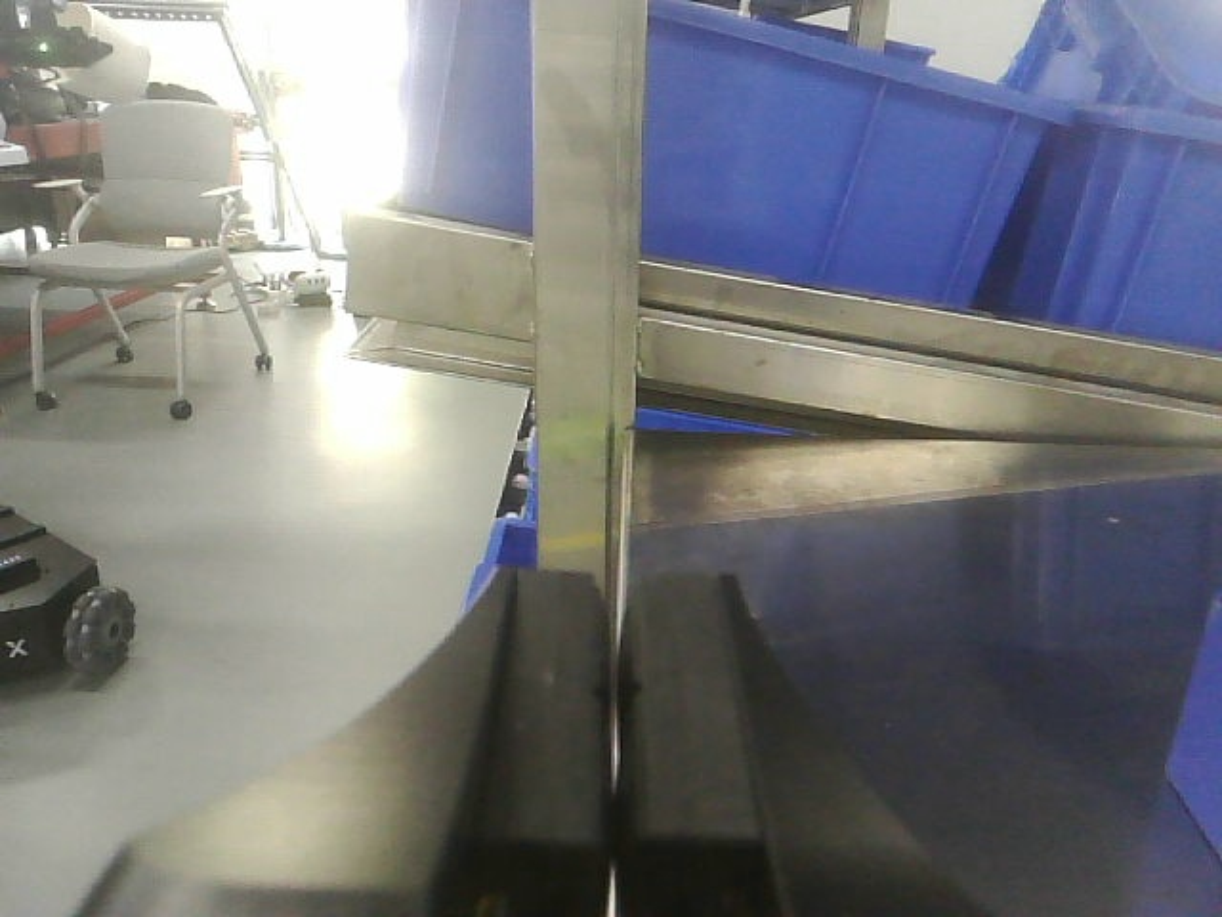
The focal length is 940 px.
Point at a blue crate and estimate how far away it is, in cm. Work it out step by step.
Position in the image: (1114, 253)
Edge pixels: (1104, 329), (1141, 109)
Span in the image = √((1141 − 1104)² + (329 − 109)²) = 223 px
True span ≈ 14.7 cm
Distance = focal length × true span ÷ span in the image = 940 × 14.7 ÷ 223 = 62.0 cm
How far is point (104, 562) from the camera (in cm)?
196.1
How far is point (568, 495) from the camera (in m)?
0.609
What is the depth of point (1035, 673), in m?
0.360
